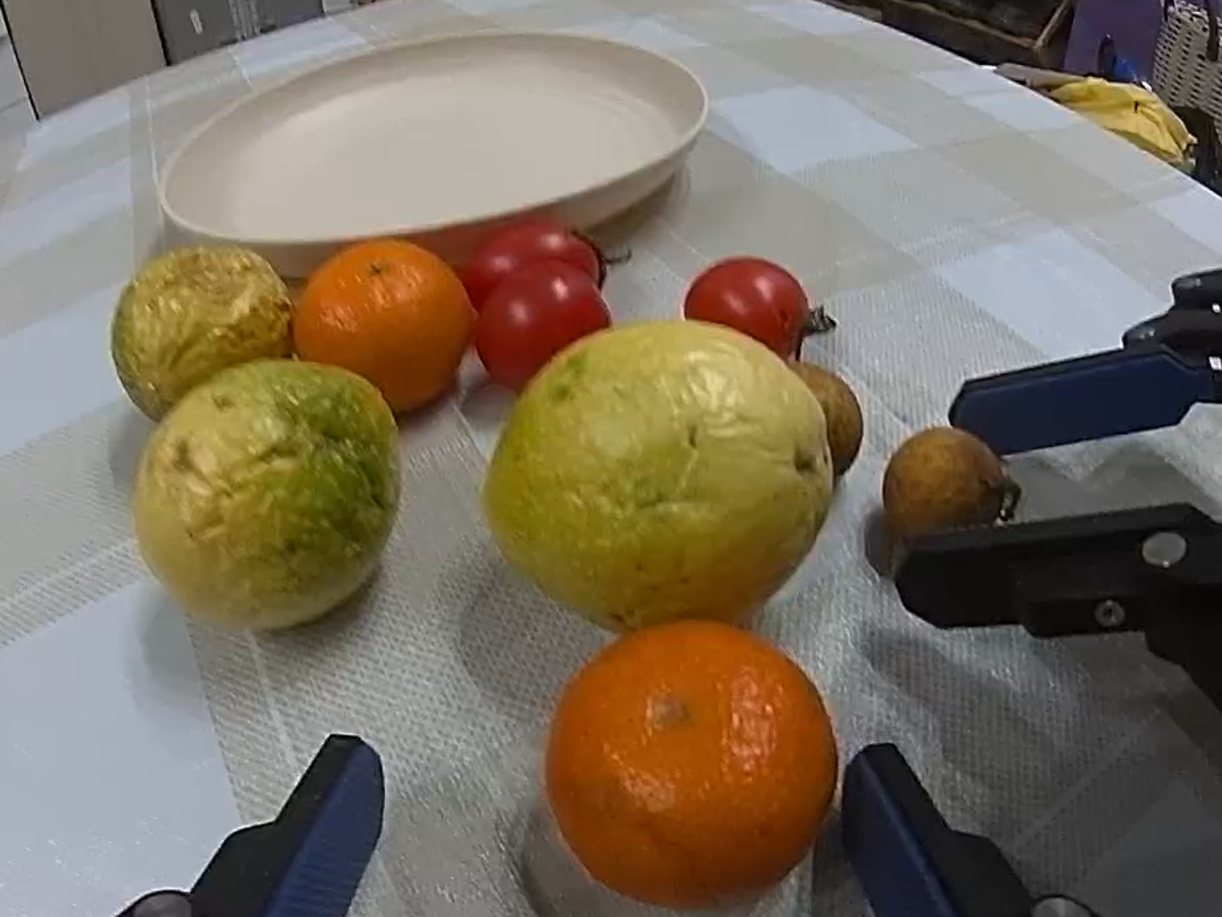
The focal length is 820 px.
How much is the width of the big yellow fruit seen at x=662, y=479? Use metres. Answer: Roughly 0.058 metres.
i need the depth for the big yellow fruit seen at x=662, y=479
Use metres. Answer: Roughly 0.131 metres.
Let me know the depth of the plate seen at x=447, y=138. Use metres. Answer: Roughly 0.348 metres.
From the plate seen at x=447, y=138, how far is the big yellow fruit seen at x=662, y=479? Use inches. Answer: Roughly 11.6 inches.
